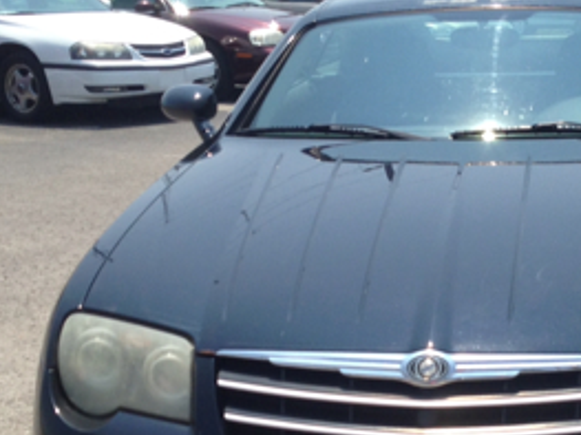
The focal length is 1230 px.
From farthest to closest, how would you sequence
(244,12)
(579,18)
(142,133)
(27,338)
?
(244,12) → (142,133) → (27,338) → (579,18)

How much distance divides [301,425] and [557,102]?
1.70 meters

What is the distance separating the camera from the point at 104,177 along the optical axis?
9.08m

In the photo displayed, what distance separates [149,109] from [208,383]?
36.5 ft

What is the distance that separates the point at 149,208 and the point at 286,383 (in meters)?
0.94

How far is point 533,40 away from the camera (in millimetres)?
3871

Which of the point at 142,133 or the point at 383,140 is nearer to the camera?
the point at 383,140

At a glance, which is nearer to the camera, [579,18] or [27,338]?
[579,18]

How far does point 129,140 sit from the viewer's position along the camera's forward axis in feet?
36.7

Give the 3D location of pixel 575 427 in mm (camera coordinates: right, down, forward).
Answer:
(512, 376, 2154)

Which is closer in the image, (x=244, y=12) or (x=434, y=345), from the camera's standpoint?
(x=434, y=345)

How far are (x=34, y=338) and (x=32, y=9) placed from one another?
320 inches

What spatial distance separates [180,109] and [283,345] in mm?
2151

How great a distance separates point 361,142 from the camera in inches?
136

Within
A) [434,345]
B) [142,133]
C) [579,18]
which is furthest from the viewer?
[142,133]

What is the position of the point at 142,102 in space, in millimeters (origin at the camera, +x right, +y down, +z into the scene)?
(-1407, -1088, 12110)

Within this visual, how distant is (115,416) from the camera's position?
2.43 metres

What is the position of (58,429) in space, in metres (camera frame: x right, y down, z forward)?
(-0.46, 0.43, 2.48)

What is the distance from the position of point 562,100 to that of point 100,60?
28.3 feet

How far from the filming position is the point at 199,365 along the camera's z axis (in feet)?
7.78

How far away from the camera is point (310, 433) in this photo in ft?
7.33

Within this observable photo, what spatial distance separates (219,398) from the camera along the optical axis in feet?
7.66

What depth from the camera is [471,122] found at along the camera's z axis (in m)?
3.53
